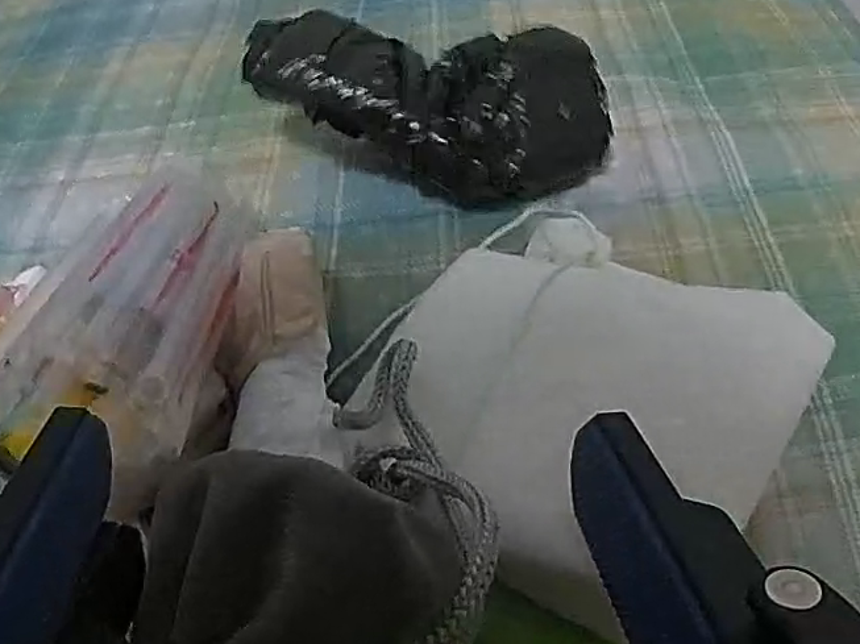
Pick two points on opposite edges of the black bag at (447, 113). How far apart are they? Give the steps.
Real span ≈ 10.4 cm
Edges: (264, 100), (613, 126)
Span in pixels = √((613 − 264)² + (126 − 100)²) = 350 px
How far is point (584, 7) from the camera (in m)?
0.30
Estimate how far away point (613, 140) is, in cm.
24.0
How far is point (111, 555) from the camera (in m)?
0.09
